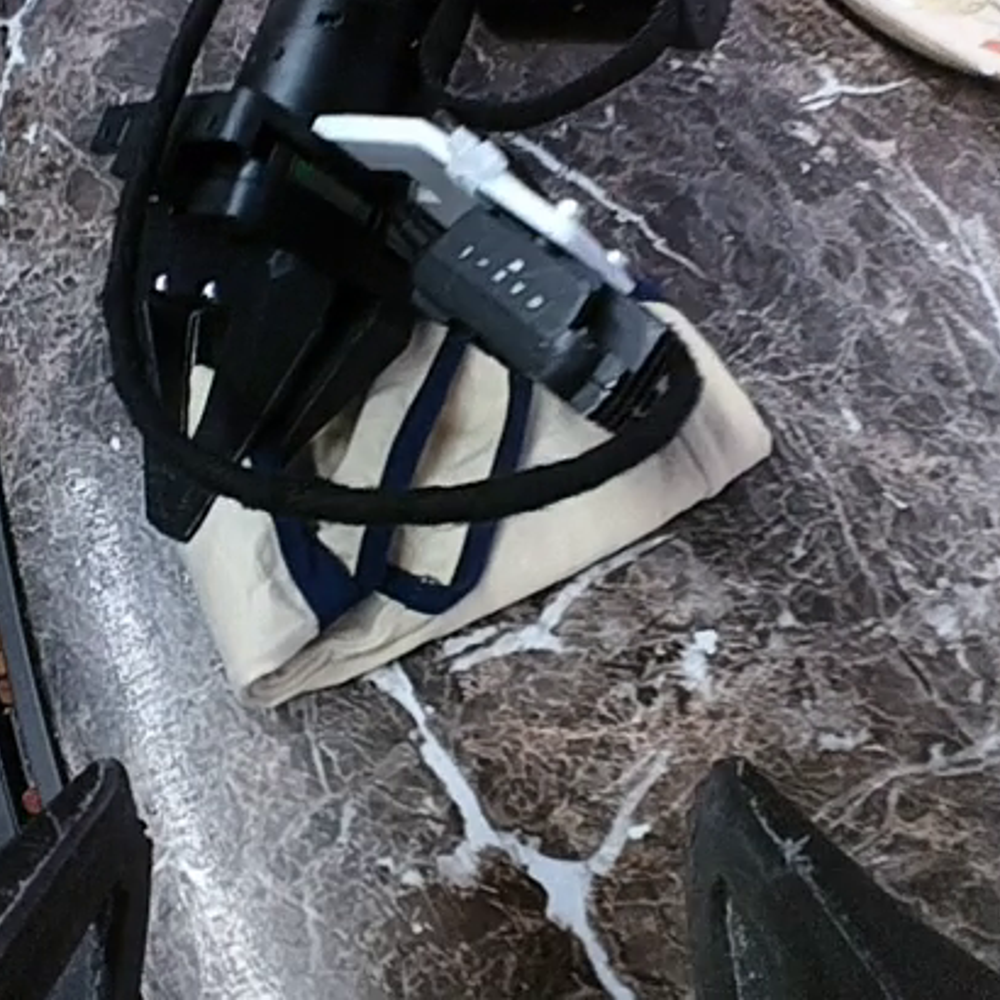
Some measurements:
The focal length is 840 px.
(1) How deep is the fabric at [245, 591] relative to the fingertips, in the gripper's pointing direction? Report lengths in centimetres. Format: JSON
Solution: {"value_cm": 9.6}
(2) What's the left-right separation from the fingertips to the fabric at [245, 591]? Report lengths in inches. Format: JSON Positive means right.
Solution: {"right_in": -1.6}
